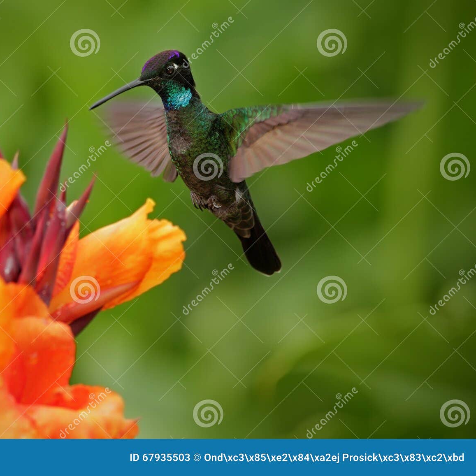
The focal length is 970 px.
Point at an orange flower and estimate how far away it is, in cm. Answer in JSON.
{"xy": [16, 301], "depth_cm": 34.2}
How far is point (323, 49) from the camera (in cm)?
60.3
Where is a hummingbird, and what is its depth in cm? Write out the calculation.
Pixel: (229, 141)
Endpoints: (110, 131), (416, 107)
Size in the image = √((416 − 110)² + (131 − 107)²) = 307 px
True size ≈ 14.1 cm
Distance from the camera = focal length × true size ÷ size in the image = 970 × 14.1 ÷ 307 = 44.6 cm
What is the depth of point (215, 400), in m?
0.561
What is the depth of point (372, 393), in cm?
53.8
